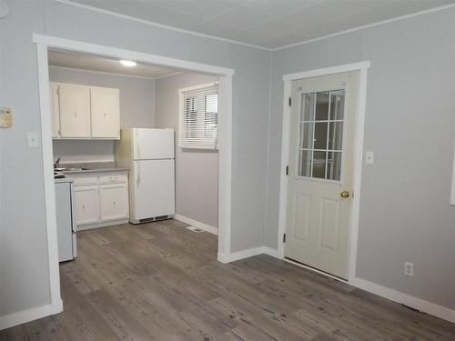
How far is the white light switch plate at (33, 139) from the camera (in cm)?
245.5
